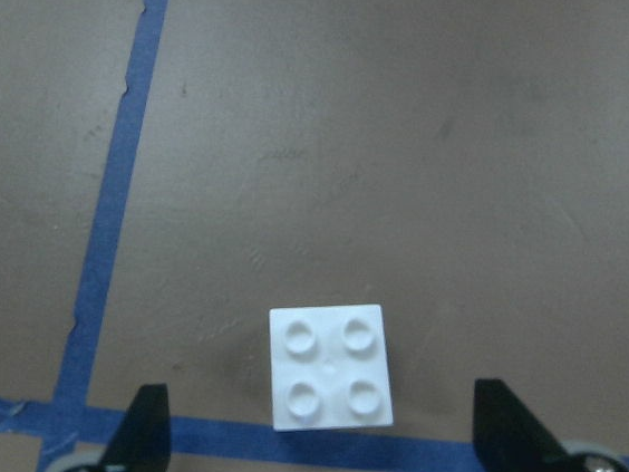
Before I do anything, I need to know how wide the white block is.

Roughly 31 mm.

How far does the camera sit from the white block?

Roughly 142 mm.

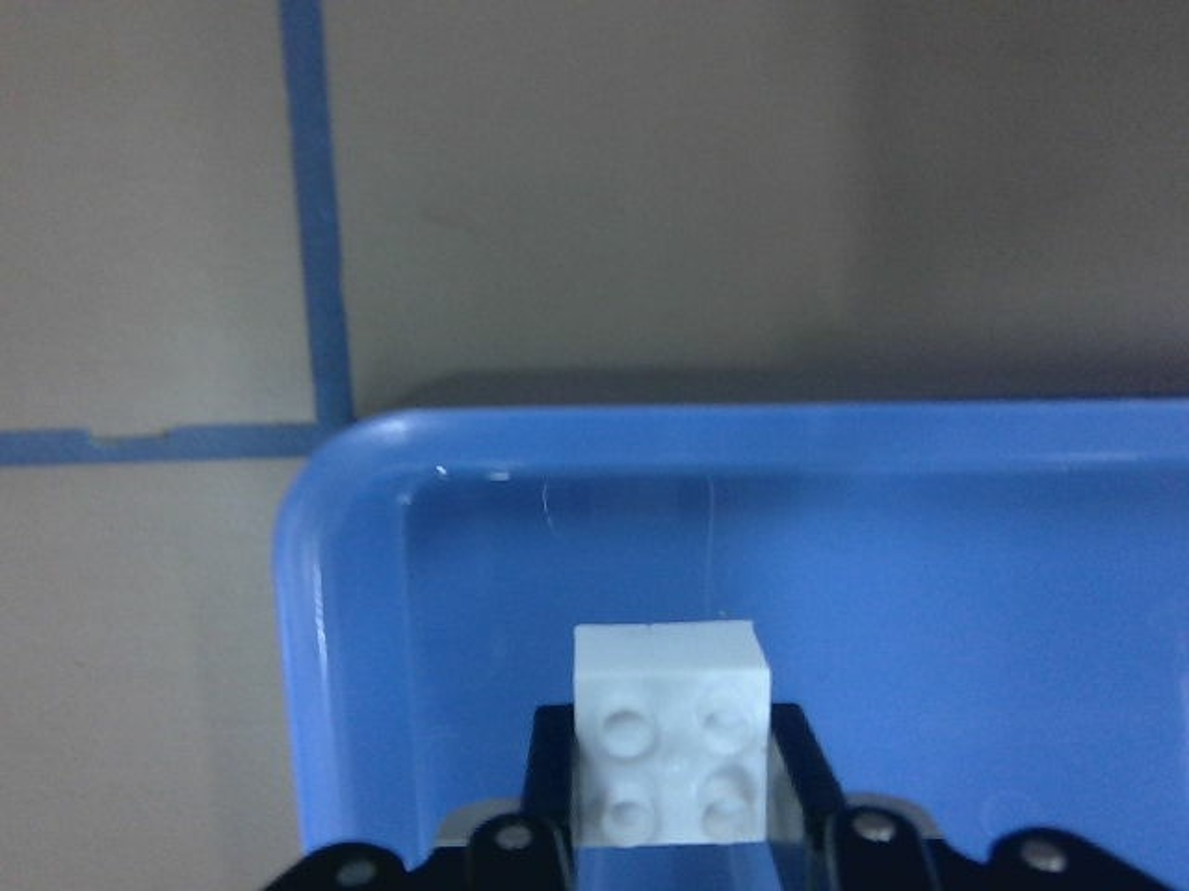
How far does the camera sit from the white block?

Roughly 141 mm.

